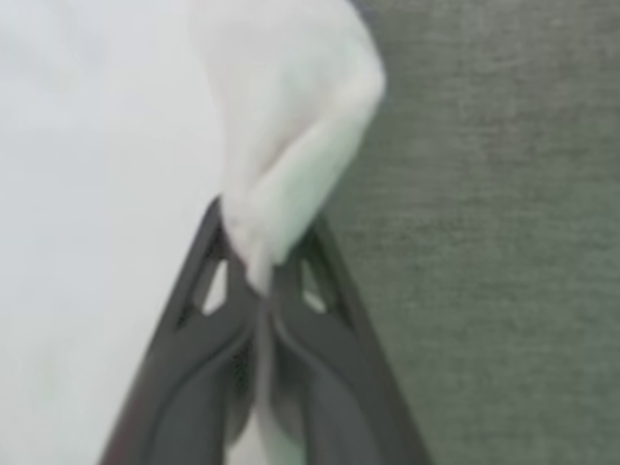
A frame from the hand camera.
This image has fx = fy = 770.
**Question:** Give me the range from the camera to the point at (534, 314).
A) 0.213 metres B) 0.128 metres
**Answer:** B) 0.128 metres

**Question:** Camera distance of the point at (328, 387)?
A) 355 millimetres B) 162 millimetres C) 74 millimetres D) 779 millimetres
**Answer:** C) 74 millimetres

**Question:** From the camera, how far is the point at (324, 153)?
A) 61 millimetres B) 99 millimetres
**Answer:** B) 99 millimetres

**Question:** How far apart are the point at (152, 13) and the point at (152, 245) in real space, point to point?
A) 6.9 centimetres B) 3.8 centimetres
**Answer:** B) 3.8 centimetres

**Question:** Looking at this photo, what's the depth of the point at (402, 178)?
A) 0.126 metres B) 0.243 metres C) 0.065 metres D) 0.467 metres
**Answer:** A) 0.126 metres

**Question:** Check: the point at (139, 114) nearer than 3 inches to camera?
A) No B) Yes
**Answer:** A) No

